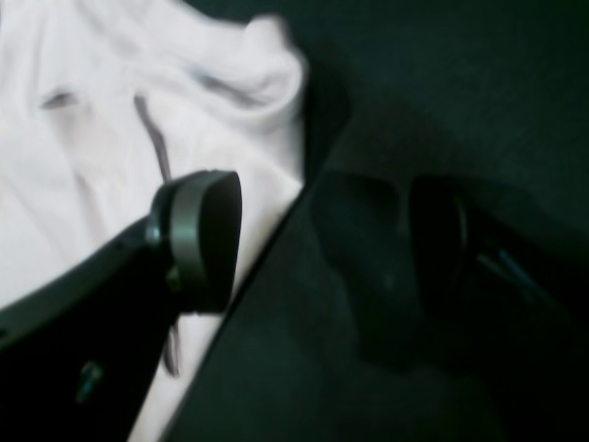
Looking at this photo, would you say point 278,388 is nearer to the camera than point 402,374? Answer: No.
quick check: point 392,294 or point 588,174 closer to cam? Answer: Point 588,174.
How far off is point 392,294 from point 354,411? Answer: 6.2 cm.
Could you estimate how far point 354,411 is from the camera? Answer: 15.1 cm.
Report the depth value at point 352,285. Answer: 14.3 cm.
